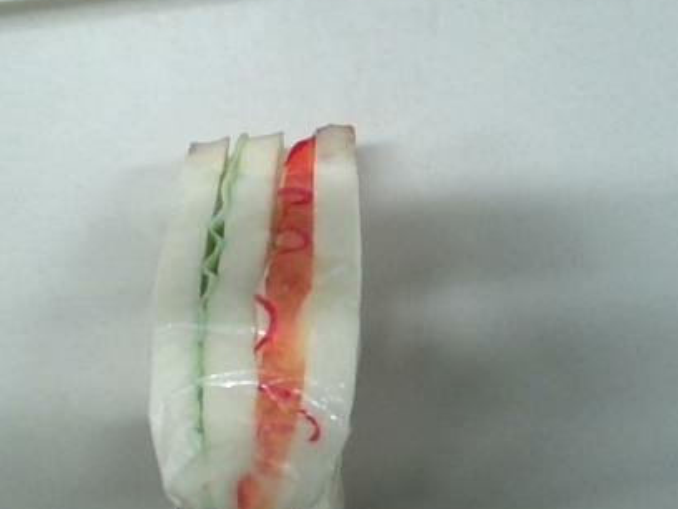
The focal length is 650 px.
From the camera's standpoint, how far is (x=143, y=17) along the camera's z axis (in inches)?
8.04

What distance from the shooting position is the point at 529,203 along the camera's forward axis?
225mm

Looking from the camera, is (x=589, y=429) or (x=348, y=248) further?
(x=589, y=429)

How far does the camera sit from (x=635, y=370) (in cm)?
24.0

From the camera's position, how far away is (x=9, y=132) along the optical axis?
0.682 ft

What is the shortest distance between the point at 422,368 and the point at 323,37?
11.8 centimetres

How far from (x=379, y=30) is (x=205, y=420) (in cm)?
13.9

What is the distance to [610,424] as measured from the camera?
0.801ft

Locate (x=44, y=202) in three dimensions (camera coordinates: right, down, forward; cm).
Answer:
(-10.0, -1.8, 21.3)

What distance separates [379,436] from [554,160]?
4.54 inches

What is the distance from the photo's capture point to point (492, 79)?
8.49 inches

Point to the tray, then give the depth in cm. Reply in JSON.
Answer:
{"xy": [590, 230], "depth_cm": 22.8}

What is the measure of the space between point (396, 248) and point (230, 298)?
0.313ft

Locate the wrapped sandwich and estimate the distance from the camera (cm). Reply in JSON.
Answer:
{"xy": [256, 345], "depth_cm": 13.4}

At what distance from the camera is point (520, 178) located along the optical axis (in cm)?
22.3

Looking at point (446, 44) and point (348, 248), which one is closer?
point (348, 248)

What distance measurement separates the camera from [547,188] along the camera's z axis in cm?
22.4

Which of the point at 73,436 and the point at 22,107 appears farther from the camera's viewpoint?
the point at 73,436

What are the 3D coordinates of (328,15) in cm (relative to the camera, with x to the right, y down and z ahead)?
(-0.4, -7.4, 20.8)
